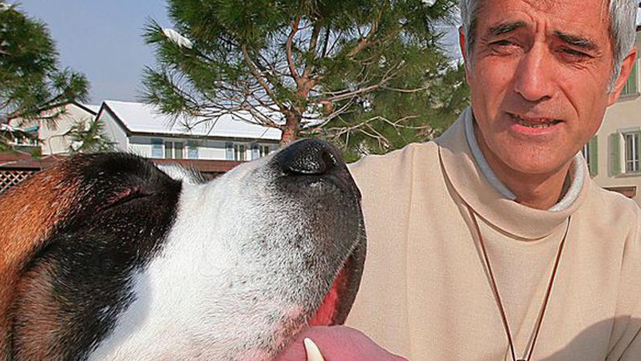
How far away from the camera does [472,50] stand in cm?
231

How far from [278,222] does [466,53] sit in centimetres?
101

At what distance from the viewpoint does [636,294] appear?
2187 mm

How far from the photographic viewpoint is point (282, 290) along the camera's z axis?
5.24 ft

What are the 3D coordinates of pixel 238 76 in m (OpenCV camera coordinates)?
(-0.89, -1.12, 8.25)

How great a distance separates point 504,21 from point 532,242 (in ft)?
2.01

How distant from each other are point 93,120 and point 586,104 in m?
7.86

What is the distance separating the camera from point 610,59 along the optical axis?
2.21 metres

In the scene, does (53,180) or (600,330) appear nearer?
(53,180)

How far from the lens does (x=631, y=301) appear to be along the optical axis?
2.18 metres

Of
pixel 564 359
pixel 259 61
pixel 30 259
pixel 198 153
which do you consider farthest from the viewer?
pixel 198 153

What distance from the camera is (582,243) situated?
2250 mm

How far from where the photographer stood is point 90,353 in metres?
1.59

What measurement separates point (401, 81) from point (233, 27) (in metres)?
2.21

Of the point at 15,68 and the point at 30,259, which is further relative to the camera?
the point at 15,68

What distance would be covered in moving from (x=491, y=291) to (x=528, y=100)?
21.0 inches

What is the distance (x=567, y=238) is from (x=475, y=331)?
384mm

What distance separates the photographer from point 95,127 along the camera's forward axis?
8816mm

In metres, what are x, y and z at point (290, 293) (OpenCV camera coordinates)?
(-0.06, 0.24, 1.61)

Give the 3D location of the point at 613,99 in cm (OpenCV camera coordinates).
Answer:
(83, -23, 231)

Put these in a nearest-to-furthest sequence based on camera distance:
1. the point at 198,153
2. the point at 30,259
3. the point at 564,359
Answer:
the point at 30,259, the point at 564,359, the point at 198,153

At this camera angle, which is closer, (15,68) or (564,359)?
(564,359)

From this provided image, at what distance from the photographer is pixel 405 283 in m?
2.17
